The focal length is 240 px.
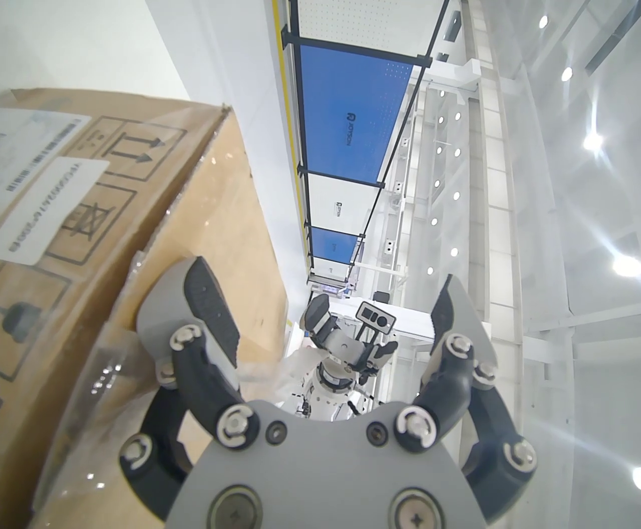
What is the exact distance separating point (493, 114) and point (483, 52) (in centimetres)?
185.4

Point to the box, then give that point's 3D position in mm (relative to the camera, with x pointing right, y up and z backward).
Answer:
(100, 200), at (-85, 24, -86)

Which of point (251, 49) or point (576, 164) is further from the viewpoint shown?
point (576, 164)

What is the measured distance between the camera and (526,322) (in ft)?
14.835

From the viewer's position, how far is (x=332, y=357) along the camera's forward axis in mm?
345

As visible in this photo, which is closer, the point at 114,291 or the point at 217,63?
the point at 114,291

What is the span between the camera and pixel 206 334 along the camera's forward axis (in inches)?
3.02

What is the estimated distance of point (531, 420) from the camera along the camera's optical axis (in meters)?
4.115

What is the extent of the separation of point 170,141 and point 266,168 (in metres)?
2.246

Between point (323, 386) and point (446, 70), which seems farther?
point (446, 70)

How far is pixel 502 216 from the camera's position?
5.016 meters

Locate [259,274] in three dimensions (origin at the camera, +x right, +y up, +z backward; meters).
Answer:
(-0.059, -0.009, -0.209)

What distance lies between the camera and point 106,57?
182 mm

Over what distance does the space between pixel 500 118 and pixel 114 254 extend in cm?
753.6

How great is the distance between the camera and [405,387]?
6.429m

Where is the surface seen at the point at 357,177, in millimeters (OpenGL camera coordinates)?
(378, 1085, -2971)

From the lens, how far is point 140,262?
80 mm

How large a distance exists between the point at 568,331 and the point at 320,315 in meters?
5.504
